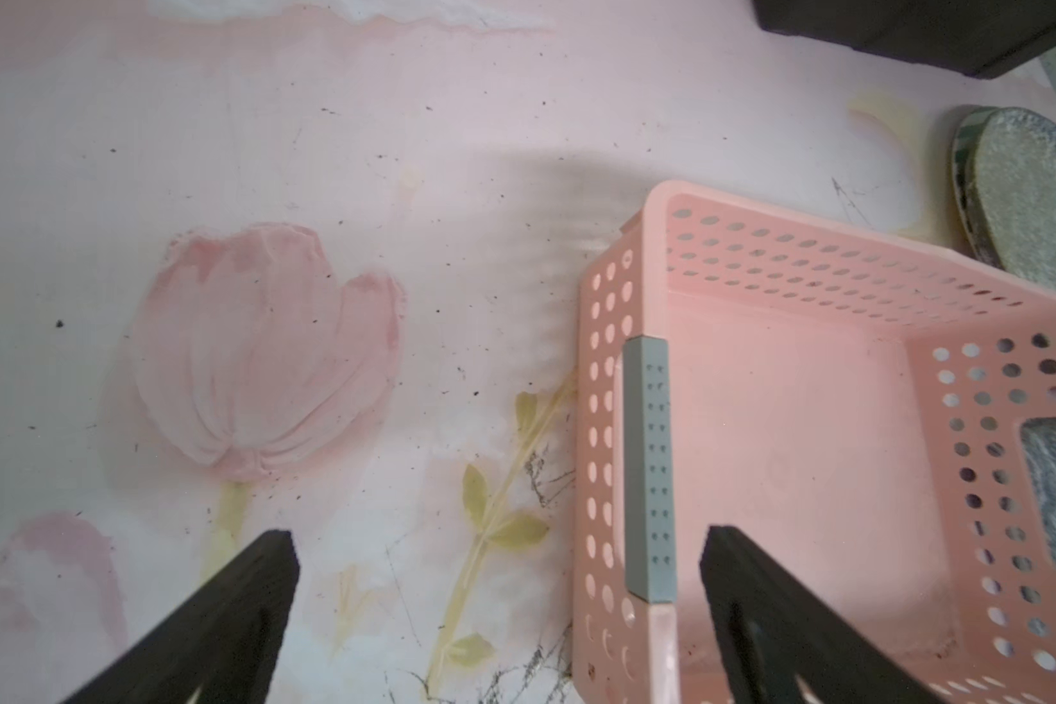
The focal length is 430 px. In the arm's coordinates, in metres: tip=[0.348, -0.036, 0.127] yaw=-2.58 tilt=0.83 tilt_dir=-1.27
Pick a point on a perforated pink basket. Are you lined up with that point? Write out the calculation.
Perforated pink basket: at (851, 362)
Where the gripper would land, going straight down: (434, 508)
Gap right in the image ~ 0.279 m
Gap up in the image ~ 0.080 m
Image right, in the arm's axes = (cos(yaw), sin(yaw)) = (cos(-2.58), sin(-2.58)) = (-0.846, -0.533)
Image up, in the arm's axes = (-sin(yaw), cos(yaw)) = (0.533, -0.846)
Move = gap right * image right + gap up * image up = 0.279 * (-0.846, -0.533) + 0.080 * (0.533, -0.846) = (-0.193, -0.216) m
Goal = tip + move = (0.348, -0.036) + (-0.193, -0.216) = (0.155, -0.252) m
Length of the move = sqrt((-0.193)**2 + (-0.216)**2) = 0.290 m
Lined up (within 0.02 m)? 0.290 >= 0.02, so no
